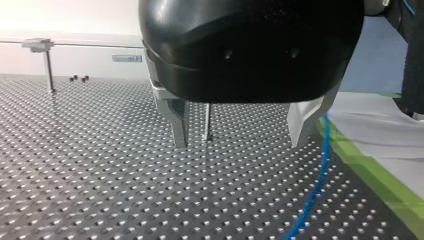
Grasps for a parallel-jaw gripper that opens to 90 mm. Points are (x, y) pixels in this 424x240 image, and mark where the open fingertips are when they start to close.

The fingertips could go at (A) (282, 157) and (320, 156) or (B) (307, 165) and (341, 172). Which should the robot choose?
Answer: B

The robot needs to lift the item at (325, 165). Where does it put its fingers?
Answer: [[312, 170], [334, 175]]

